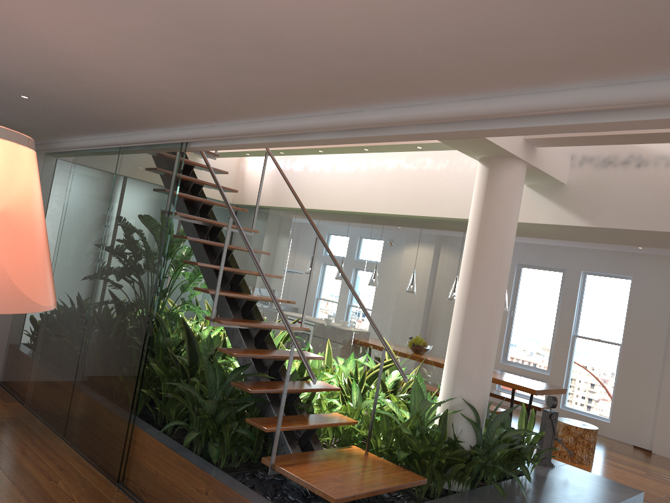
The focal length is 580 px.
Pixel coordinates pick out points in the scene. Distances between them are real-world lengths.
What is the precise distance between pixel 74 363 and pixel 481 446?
10.1 feet

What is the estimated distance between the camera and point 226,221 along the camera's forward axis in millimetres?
7482

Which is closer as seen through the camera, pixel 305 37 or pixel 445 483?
pixel 305 37

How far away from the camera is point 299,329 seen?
4135mm

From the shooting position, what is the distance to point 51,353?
4822 millimetres

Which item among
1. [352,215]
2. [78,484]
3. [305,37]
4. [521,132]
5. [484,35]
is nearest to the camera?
[484,35]

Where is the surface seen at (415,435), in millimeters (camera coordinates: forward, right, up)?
(3761, 520, -1190)

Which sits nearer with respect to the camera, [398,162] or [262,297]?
[262,297]

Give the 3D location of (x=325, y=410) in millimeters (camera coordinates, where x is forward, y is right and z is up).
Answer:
(4068, -67, -1117)

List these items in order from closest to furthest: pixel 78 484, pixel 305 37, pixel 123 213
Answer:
pixel 305 37, pixel 78 484, pixel 123 213

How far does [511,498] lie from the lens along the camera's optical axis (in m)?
3.77

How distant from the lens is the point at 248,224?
733cm

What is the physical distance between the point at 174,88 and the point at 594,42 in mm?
1940

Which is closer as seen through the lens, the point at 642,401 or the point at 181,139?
the point at 181,139

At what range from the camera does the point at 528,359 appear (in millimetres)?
9387

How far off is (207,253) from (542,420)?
3038mm

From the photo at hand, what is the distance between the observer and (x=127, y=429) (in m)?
3.78

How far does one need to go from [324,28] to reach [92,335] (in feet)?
11.0

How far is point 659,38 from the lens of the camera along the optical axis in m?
1.51

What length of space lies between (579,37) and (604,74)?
27 centimetres

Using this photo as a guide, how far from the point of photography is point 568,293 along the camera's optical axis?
9.02 m

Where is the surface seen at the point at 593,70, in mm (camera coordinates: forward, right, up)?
(1777, 792, 554)

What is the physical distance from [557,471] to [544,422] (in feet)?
1.27
